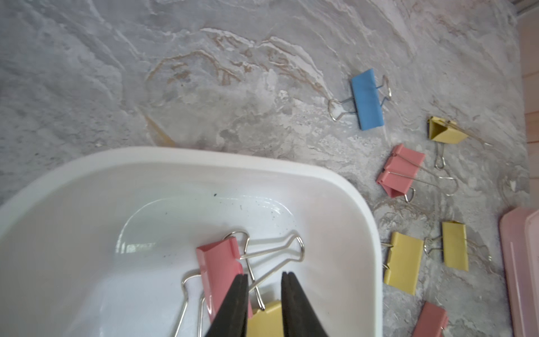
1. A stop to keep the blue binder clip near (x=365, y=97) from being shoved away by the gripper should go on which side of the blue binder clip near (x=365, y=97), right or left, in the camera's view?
right
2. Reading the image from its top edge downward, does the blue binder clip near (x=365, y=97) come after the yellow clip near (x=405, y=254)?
no
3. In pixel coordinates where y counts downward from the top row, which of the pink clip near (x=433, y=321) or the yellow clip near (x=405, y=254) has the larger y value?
the pink clip
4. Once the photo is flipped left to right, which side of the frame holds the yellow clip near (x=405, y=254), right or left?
left
